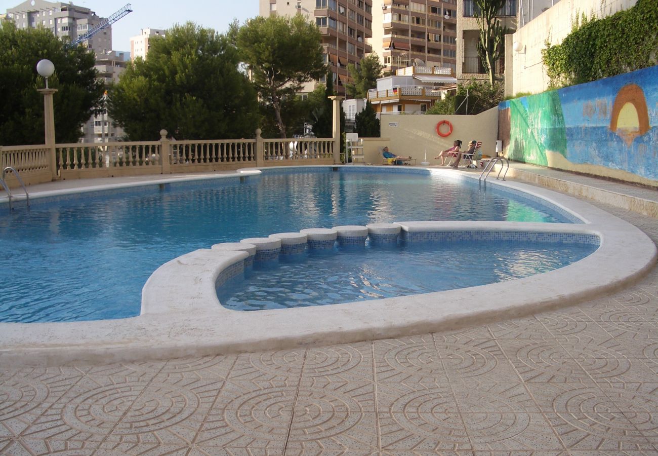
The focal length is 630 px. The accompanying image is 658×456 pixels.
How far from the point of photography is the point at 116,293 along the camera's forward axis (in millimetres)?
5973

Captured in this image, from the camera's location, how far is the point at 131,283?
6363mm

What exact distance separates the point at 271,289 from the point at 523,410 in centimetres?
366

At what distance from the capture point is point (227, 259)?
6176 mm

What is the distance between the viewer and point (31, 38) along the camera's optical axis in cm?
2381

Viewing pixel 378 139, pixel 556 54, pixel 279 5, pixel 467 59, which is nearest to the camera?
pixel 556 54

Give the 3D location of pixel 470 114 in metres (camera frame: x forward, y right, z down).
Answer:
(30.02, 6.73, -5.38)

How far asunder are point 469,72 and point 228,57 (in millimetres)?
16786

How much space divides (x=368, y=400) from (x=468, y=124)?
73.1ft

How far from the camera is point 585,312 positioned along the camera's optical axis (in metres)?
4.44

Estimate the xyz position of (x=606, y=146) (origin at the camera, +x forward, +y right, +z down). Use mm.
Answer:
(14016, 6142, -1808)

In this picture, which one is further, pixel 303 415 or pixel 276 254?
pixel 276 254

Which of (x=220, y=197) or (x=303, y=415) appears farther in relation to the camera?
(x=220, y=197)

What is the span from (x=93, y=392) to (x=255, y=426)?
2.97ft

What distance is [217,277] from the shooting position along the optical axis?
5.71 m

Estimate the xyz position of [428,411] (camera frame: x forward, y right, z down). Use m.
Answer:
(2.88, 0.45, 0.83)

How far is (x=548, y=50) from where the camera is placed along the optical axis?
19969 millimetres

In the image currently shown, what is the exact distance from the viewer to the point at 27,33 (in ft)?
78.6

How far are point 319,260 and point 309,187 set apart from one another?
8.82 meters

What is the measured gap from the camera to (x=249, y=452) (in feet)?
8.29

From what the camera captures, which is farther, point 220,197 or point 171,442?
point 220,197

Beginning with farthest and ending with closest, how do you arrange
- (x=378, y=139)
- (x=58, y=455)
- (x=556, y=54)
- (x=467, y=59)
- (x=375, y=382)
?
(x=467, y=59)
(x=378, y=139)
(x=556, y=54)
(x=375, y=382)
(x=58, y=455)

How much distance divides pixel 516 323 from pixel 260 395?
6.42 ft
